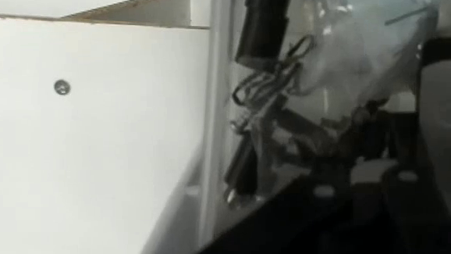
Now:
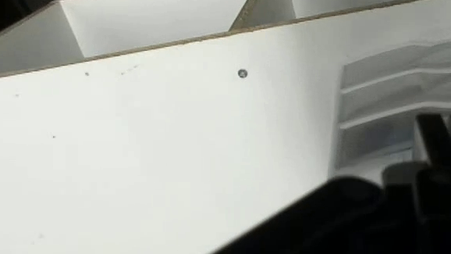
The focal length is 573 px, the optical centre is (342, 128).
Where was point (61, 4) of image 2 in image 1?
out of view
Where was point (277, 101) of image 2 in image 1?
[111, 145]
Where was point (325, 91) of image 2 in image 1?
[192, 144]
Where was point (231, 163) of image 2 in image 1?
[10, 230]
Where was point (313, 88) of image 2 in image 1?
[174, 136]
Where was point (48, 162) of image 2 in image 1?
out of view
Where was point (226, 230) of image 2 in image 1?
out of view
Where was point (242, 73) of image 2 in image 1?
[61, 86]
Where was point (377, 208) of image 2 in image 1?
on the gripper
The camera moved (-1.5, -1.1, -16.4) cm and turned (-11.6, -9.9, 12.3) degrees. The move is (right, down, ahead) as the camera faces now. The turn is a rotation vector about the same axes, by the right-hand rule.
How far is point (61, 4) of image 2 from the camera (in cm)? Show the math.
In image 1: out of view, so can't triangulate
Depth by eye ≈ 75.4 cm
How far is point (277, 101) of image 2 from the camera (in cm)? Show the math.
In image 1: (111, 145)
Lens distortion: small
Corrected for the turn = (111, 145) rotated by (11.6, 9.9, -12.3) degrees = (214, 67)
Shift in x = 214 - 277 = -63 px
Pixels from centre = 214 - 342 = -128 px
Depth = (focal length × move right - pixels from centre × move ahead) / shift = (573 × (-1.5) - (-128) × (-16.4)) / (-63) = (-859.5 - 2099.2) / (-63) = -2958.7 / (-63) = 47.0 cm
